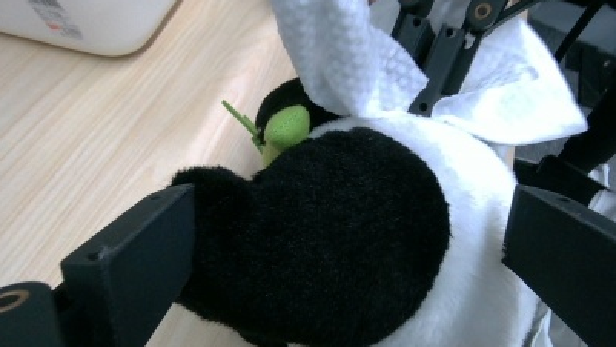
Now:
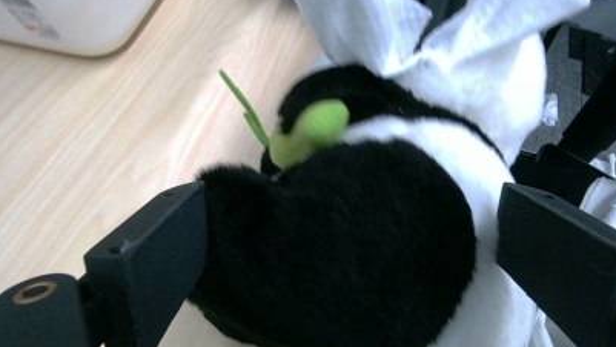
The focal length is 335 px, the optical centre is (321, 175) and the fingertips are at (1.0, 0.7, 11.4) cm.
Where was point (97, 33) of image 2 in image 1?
[119, 33]
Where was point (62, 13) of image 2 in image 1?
[87, 13]
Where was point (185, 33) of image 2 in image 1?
[204, 36]
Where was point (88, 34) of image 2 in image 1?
[110, 35]
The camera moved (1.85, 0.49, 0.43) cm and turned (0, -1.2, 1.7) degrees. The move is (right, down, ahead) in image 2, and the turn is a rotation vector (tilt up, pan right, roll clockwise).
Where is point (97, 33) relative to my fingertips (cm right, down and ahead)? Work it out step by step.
Match in image 1: (119, 33)
Lens distortion: small
With the camera's turn undone = (119, 33) rotated by (0, 1.2, -1.7) degrees = (124, 41)
Parallax in x = 124 - 97 = 27 px
Pixels from centre = 124 - 321 = -197 px
Depth = (focal length × move right - pixels from centre × move ahead) / parallax = (335 × 1.85 - (-197) × 0.43) / 27 = (619.75 - (-84.71)) / 27 = 704.46 / 27 = 26.1 cm
Right of the camera ≈ -17.7 cm
Down from the camera ≈ -11.2 cm
Offset = (right, down, depth) - fingertips = (-17.7, -11.2, 26.1) - (1.0, 0.7, 11.4) = (-18.7, -11.9, 14.7) cm
Between the fingers? no
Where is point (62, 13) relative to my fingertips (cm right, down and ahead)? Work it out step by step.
Match in image 1: (87, 13)
Lens distortion: small
With the camera's turn undone = (87, 13) rotated by (0, 1.2, -1.7) degrees = (93, 22)
Parallax in x = 93 - 62 = 31 px
Pixels from centre = 93 - 321 = -228 px
Depth = (focal length × move right - pixels from centre × move ahead) / parallax = (335 × 1.85 - (-228) × 0.43) / 31 = (619.75 - (-98.04)) / 31 = 717.79 / 31 = 23.2 cm
Right of the camera ≈ -18.2 cm
Down from the camera ≈ -11.4 cm
Offset = (right, down, depth) - fingertips = (-18.2, -11.4, 23.2) - (1.0, 0.7, 11.4) = (-19.2, -12.1, 11.8) cm
Between the fingers? no
